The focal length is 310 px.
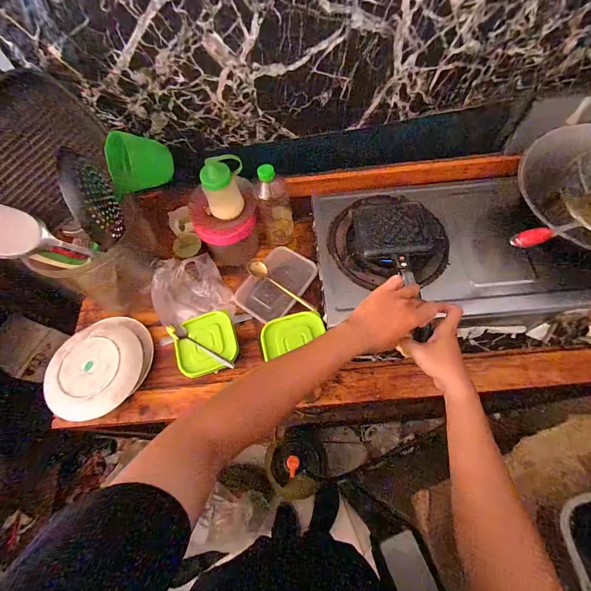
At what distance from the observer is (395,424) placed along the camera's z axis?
1.447 meters

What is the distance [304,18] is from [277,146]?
250 millimetres

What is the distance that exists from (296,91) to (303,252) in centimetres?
34.8

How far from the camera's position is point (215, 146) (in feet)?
2.359

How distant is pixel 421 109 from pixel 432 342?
0.565 metres

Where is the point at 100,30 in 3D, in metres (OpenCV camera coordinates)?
(-0.316, -0.429, 0.505)

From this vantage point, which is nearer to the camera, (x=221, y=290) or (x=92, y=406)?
(x=92, y=406)

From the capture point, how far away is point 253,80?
0.604 metres

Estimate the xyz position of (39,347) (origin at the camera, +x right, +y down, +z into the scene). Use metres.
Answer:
(-0.880, 0.179, 1.072)

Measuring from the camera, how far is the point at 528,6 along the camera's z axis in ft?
1.882

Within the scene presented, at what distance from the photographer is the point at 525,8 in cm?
57.6

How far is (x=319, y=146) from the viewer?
759 mm

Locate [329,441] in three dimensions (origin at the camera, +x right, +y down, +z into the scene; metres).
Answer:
(0.154, 0.671, 1.430)

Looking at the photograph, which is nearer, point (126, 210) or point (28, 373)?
point (126, 210)

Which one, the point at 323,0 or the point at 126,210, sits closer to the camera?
the point at 323,0

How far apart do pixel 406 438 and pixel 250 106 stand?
142.2 centimetres

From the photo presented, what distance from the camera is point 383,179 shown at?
75.3 centimetres

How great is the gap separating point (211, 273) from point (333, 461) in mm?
1099

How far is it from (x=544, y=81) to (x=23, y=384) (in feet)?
5.725

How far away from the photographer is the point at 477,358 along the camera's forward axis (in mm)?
667

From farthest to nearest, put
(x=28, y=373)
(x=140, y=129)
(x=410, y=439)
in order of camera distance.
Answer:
(x=410, y=439)
(x=28, y=373)
(x=140, y=129)

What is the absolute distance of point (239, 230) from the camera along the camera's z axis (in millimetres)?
697

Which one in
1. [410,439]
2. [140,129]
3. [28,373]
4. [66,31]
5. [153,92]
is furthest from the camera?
[410,439]
